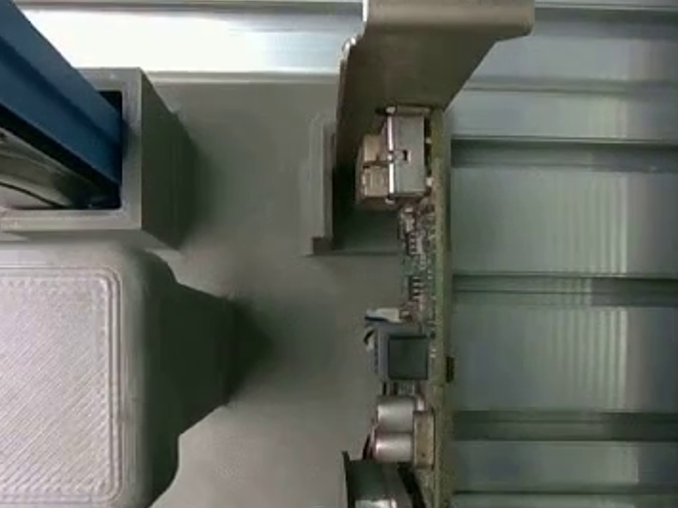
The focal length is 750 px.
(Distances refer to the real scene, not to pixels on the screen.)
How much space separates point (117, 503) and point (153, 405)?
10 millimetres

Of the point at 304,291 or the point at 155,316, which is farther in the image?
the point at 304,291

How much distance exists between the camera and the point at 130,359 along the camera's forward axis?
7.4cm

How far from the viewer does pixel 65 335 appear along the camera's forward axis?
73mm

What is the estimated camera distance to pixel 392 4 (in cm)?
10.5

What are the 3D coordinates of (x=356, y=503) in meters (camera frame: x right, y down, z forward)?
(0.003, 0.044, 0.131)

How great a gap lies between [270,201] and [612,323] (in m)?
0.107

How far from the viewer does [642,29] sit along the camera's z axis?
0.230 m

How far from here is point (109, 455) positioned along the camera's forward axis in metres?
0.072

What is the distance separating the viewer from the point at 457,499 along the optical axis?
0.218 metres

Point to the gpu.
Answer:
(426, 295)

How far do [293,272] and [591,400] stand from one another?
9.6cm

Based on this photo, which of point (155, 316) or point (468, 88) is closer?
point (155, 316)

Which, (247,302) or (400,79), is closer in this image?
(400,79)

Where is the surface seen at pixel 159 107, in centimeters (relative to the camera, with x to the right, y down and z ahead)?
(-4.6, -3.7, 19.6)

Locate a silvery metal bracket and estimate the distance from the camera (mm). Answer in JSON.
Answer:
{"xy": [423, 8], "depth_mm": 105}

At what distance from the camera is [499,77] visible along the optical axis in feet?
0.752

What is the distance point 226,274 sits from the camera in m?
0.218

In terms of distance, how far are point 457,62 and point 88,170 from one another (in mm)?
89
